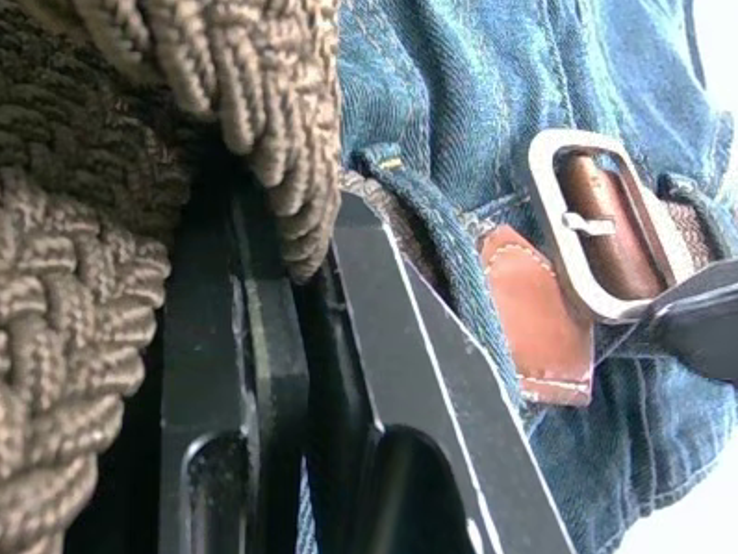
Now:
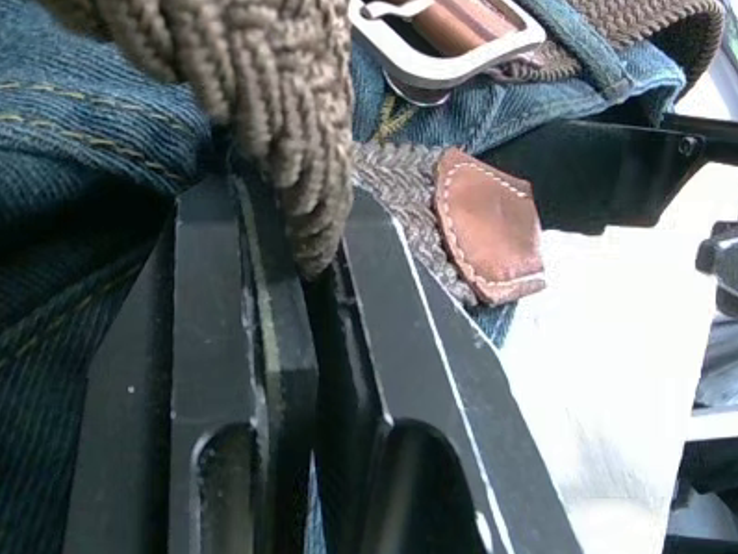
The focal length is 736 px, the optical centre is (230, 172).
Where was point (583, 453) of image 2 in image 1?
out of view
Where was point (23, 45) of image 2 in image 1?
hidden
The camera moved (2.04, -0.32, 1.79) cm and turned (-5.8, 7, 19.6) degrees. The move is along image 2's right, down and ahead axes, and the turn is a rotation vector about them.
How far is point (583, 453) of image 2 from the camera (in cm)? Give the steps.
In image 1: out of view, so can't triangulate
Estimated depth ≈ 17.6 cm
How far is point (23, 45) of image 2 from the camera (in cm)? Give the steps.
In image 1: hidden, so can't triangulate
Estimated depth ≈ 9.6 cm
